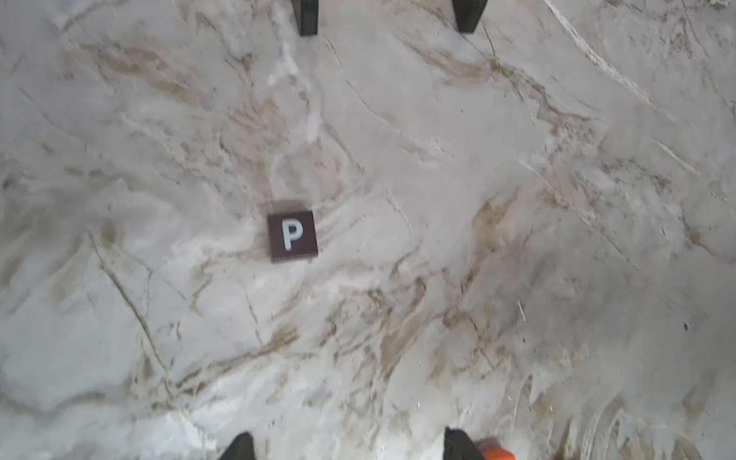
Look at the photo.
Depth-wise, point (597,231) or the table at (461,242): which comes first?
The table at (461,242).
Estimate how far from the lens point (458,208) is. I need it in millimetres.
295 millimetres.
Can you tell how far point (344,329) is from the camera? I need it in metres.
0.253 metres.
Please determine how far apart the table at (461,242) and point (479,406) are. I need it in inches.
4.6 inches.
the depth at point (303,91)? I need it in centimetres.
26.9 centimetres.
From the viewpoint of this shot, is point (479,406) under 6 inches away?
No.
